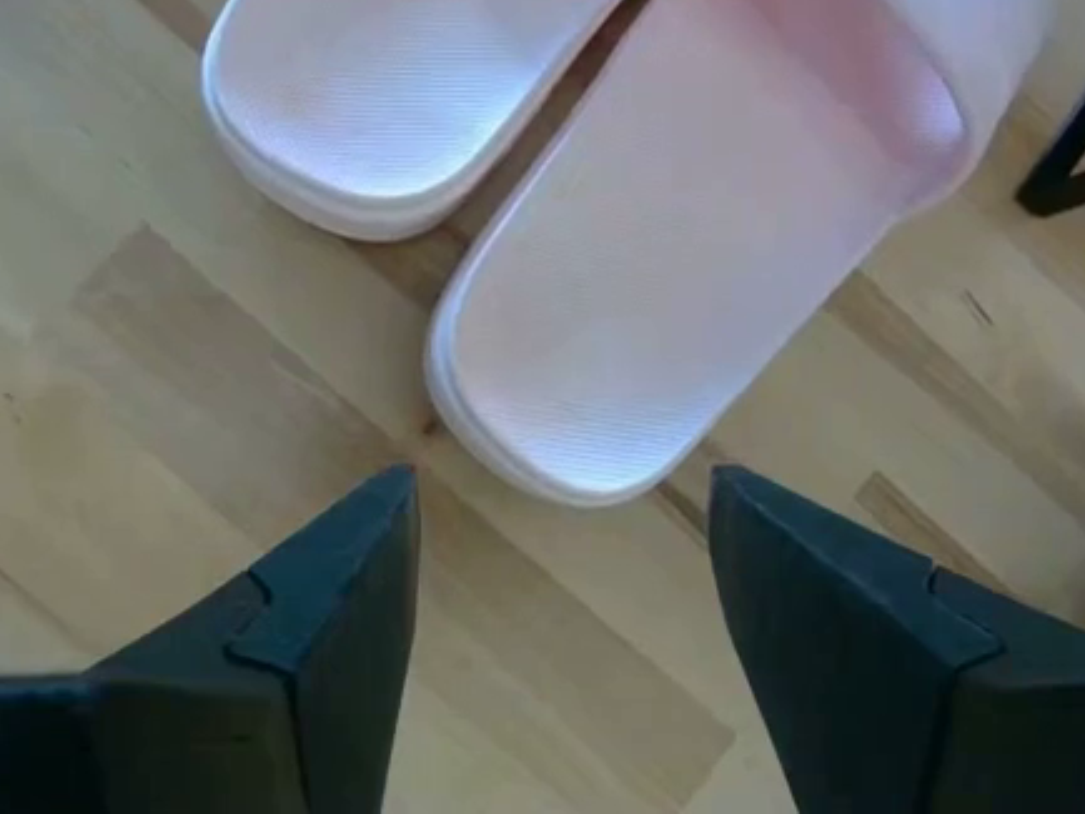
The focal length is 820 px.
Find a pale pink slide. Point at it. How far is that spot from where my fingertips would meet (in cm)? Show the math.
Where the fingertips would meet: pixel (588, 502), depth ≈ 10.9 cm
Pale pink slide: pixel (793, 108), depth ≈ 22.0 cm
Ahead = object depth - fingertip depth = 22.0 - 10.9 = 11.1 cm
Right of the fingertips ≈ 6.6 cm
Down from the fingertips ≈ -8.7 cm
Straight-line distance = sqrt(ahead^2 + right^2 + down^2) = sqrt(11.1^2 + 6.6^2 + (-8.7)^2) = 15.6 cm
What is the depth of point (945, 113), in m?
0.199
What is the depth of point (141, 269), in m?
0.216
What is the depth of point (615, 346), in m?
0.207
